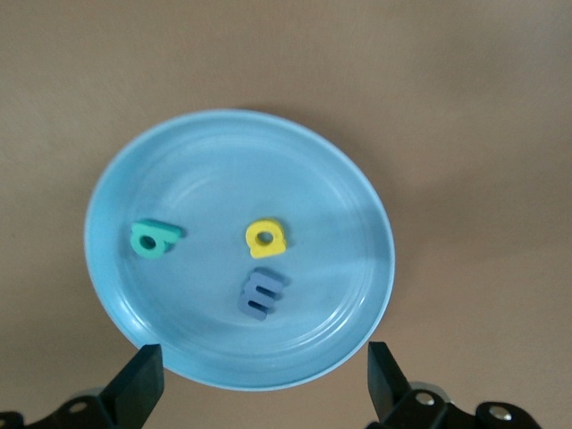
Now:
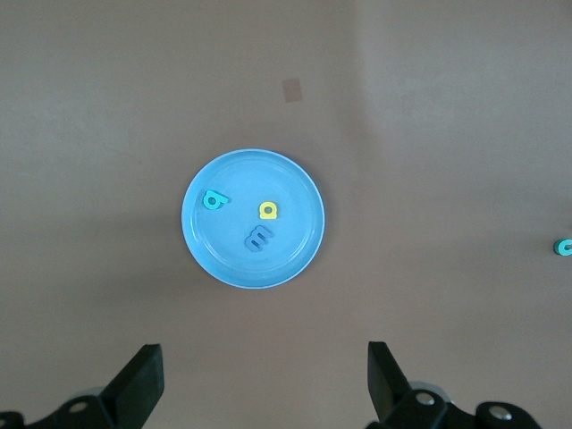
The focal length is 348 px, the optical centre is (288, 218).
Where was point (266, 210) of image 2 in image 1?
[262, 238]
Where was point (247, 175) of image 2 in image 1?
[202, 174]
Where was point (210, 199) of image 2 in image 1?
[144, 240]
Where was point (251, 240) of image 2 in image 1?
[247, 302]
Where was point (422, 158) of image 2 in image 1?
out of view
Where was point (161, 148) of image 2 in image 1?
[19, 158]
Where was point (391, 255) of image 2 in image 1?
[548, 273]
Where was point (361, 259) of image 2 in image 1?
[481, 293]
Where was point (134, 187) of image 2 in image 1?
[3, 242]
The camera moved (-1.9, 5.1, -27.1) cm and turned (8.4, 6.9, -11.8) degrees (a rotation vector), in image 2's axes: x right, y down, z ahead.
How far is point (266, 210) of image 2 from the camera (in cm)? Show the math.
Same point in image 1: (262, 238)
Lens distortion: small
Without the rotation = (262, 238) rotated by (-8.4, -6.9, 11.8) degrees = (210, 280)
Shift in y = 280 - 210 = 70 px
Pixels from centre = 280 - 218 = 62 px
Depth = (focal length * move down - pixels from centre * move ahead) / shift = (348 * 5.1 - 62 * (-27.1)) / 70 = (1774.8 - (-1680.2)) / 70 = 3455 / 70 = 49.4 cm
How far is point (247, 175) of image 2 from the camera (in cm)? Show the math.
Same point in image 1: (202, 174)
Lens distortion: small
Without the rotation = (202, 174) rotated by (-8.4, -6.9, 11.8) degrees = (163, 203)
Shift in x = 163 - 247 = -84 px
Pixels from centre = 163 - 288 = -125 px
Depth = (focal length * move right - pixels from centre * move ahead) / shift = (348 * (-1.9) - (-125) * (-27.1)) / (-84) = (-661.2 - 3387.5) / (-84) = -4048.7 / (-84) = 48.2 cm
